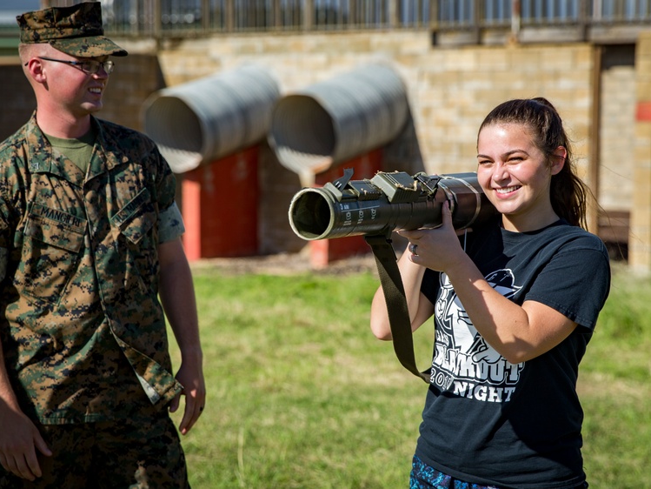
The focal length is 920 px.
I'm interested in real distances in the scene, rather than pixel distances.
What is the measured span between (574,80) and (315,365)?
5.09 metres

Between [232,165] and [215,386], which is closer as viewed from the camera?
[215,386]

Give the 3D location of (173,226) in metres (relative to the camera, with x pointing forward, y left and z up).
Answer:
(3.01, 0.49, 0.06)

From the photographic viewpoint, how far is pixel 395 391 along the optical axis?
573 cm

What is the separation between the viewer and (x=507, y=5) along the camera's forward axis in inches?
429

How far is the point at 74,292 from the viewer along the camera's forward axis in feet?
8.99

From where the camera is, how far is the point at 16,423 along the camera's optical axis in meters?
2.66

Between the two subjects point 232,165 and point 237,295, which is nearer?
point 237,295

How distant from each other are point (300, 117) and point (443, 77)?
5.93 feet

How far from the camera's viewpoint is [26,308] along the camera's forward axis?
2.73 metres

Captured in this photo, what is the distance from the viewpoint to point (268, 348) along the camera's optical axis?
6.78m

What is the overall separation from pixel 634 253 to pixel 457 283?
24.0 ft

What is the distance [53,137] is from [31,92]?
13.2 meters

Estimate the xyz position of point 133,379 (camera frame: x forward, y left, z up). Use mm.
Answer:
(2837, 588, -414)

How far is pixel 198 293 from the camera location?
28.4 ft

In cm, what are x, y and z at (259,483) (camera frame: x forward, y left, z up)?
(423, 30, -109)

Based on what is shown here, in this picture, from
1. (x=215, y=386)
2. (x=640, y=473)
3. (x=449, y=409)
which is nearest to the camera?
(x=449, y=409)

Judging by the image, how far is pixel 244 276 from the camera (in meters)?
9.81

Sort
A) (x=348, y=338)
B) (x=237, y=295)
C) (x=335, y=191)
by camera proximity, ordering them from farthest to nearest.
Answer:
1. (x=237, y=295)
2. (x=348, y=338)
3. (x=335, y=191)

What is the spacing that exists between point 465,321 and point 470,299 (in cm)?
25

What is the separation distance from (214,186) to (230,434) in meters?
6.74

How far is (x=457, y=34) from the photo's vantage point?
10.9m

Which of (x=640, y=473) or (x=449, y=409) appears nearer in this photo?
(x=449, y=409)
